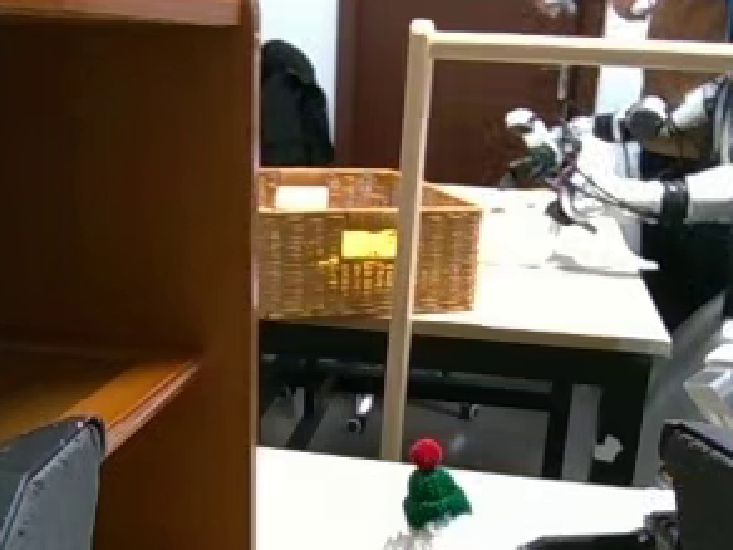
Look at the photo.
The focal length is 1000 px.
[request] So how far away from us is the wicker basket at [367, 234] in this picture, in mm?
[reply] 1249 millimetres
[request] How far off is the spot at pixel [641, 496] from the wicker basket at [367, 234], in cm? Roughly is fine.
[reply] 59 centimetres
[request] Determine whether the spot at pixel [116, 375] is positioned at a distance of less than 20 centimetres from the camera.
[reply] No
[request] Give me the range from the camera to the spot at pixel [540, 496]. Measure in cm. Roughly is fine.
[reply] 72 centimetres
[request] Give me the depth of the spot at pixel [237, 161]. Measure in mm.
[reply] 443 millimetres
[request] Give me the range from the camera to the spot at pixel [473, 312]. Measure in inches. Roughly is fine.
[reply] 51 inches
